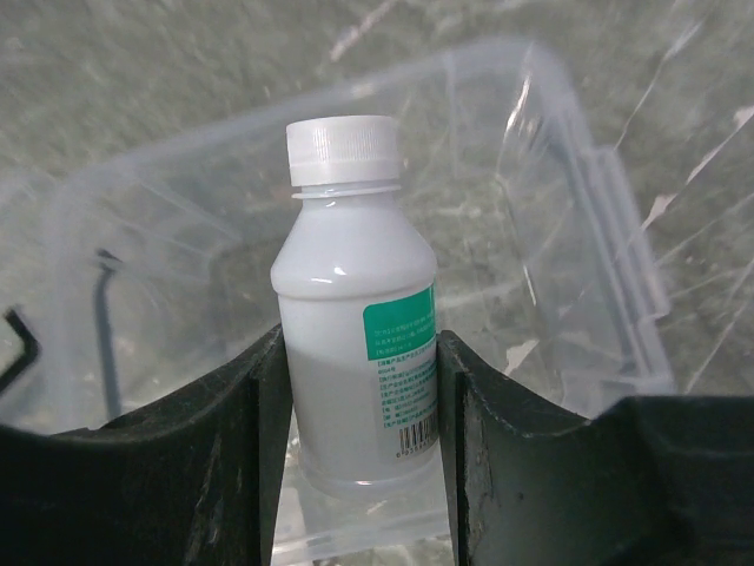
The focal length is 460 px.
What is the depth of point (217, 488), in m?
0.075
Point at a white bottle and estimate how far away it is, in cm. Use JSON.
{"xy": [355, 270], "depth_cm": 11.0}
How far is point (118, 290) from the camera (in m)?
0.315
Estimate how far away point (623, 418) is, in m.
0.038
